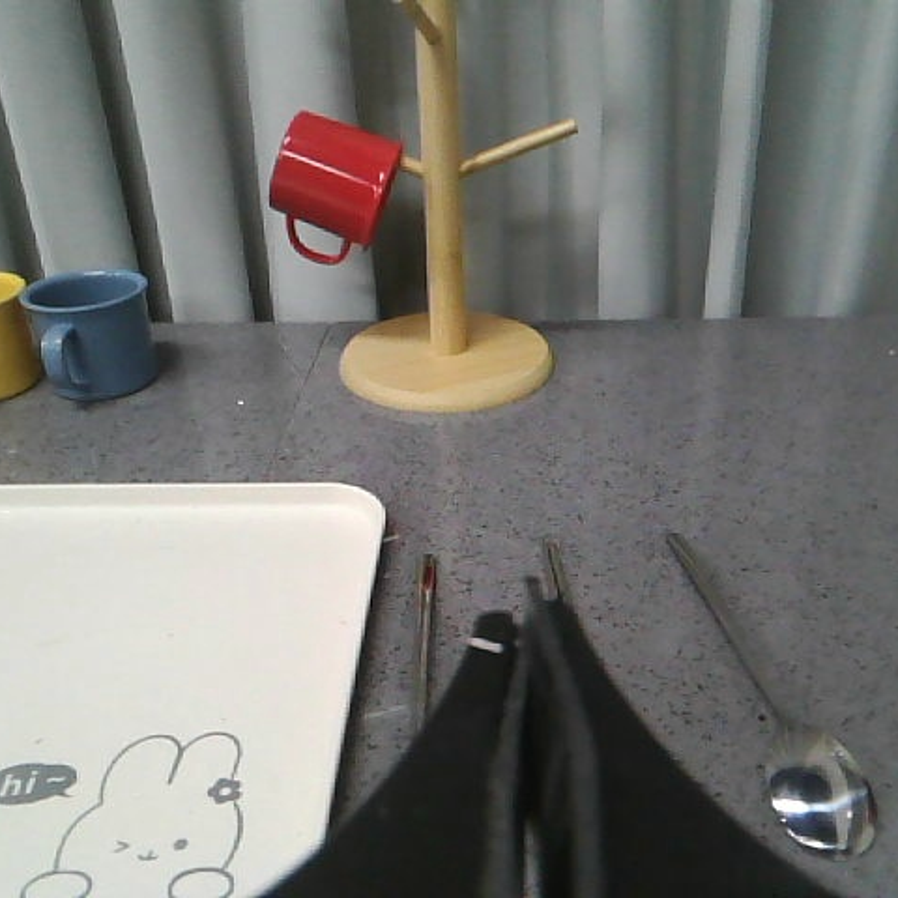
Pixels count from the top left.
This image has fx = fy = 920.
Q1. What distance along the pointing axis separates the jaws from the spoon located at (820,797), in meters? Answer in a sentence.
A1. The forward distance from the fingertips along the gripper's pointing direction to the spoon located at (820,797) is 0.167 meters.

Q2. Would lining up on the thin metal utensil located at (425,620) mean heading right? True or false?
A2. false

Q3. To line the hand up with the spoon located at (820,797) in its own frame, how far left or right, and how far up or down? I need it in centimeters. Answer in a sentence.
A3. The in-plane displacement from the gripper axis to the spoon located at (820,797) amounts to 10.6 centimeters right and 16.9 centimeters down.

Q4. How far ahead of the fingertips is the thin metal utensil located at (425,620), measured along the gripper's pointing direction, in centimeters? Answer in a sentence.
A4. In the gripper's forward direction, the gap from the tips to the thin metal utensil located at (425,620) measures 25.7 centimeters.

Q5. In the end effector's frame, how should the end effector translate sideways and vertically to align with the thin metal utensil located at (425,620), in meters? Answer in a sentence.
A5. To line the gripper up with the thin metal utensil located at (425,620) in its own frame, it should move 0.044 meters left and 0.154 meters down.

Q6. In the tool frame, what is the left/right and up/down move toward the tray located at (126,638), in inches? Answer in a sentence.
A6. Aligning the claw with the tray located at (126,638) in gripper coordinates takes 6.8 inches left and 6.2 inches down.

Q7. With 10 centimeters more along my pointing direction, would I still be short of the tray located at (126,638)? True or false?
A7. true

